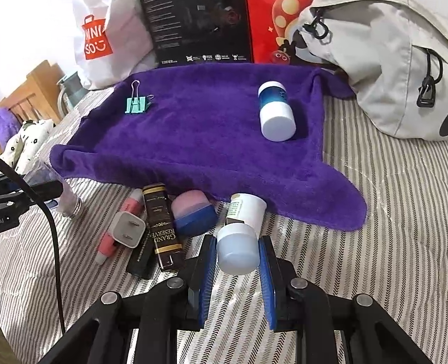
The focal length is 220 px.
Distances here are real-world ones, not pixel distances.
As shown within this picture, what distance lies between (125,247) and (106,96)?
1.248ft

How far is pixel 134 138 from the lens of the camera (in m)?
0.278

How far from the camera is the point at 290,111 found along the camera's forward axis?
0.207m

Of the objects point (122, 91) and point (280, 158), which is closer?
point (280, 158)

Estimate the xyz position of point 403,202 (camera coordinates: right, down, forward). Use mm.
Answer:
(177, 19, 159)

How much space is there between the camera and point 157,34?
1.163ft

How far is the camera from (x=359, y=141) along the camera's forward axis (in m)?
0.216

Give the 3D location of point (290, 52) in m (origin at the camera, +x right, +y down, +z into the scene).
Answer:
(0.104, -0.210, 0.292)

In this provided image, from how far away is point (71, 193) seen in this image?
208mm

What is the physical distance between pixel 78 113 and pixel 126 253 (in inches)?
15.81

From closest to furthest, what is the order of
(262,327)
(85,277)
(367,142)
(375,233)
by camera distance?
(262,327)
(375,233)
(85,277)
(367,142)

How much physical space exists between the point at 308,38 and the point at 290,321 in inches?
12.25

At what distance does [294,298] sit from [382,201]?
0.161m

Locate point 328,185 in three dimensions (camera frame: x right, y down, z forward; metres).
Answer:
(0.077, 0.002, 0.146)

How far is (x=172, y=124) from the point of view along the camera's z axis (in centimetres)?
27.8

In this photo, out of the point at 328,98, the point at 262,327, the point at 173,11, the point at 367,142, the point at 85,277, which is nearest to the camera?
the point at 262,327

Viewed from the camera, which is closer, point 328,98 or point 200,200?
point 200,200

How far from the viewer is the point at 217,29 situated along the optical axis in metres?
0.317

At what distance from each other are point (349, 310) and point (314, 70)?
277 mm

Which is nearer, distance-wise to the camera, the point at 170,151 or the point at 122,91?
the point at 170,151

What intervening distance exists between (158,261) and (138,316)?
10.0cm

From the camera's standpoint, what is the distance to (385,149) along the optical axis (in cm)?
20.2

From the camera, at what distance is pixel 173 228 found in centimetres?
17.5
